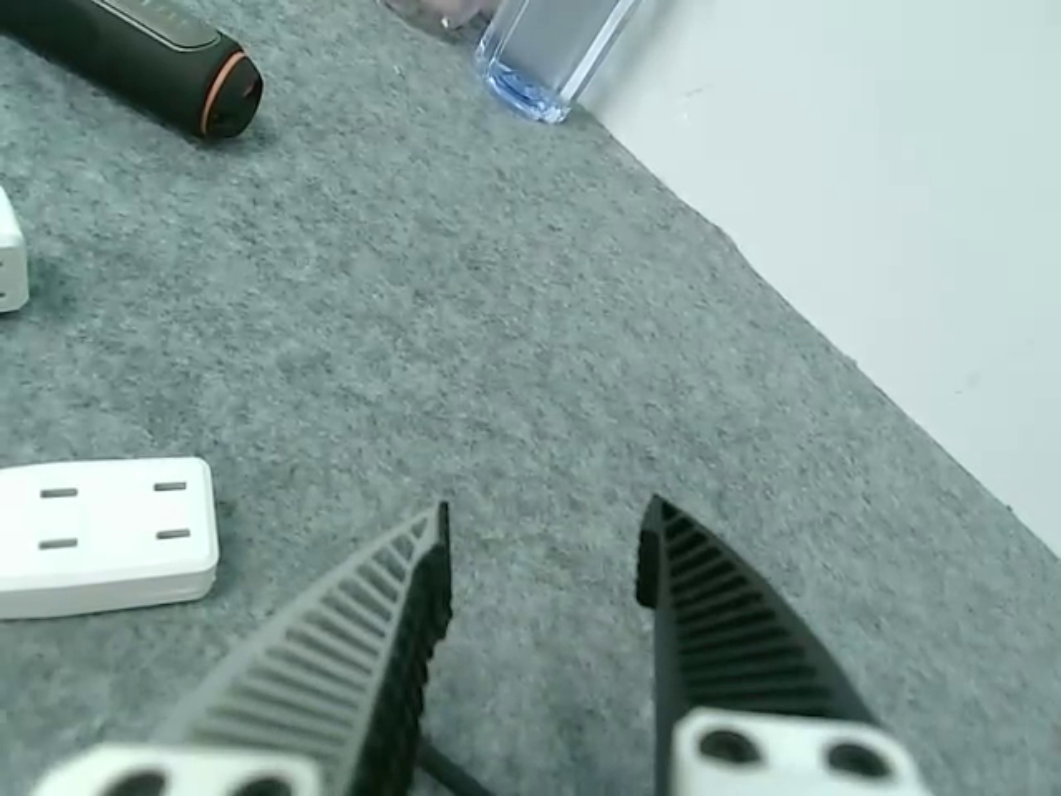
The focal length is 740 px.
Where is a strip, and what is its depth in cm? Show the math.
Pixel: (108, 534)
Endpoints: (102, 459), (111, 608)
Size in pixels = sqrt((111 - 102)**2 + (608 - 459)**2) = 149 px
Physical size ~ 3.3 cm
Distance from the camera = focal length * physical size / size in pixels = 740 * 3.3 / 149 = 16.4 cm
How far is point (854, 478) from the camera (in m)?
0.376
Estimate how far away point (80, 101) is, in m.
0.257
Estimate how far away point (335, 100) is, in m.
0.334
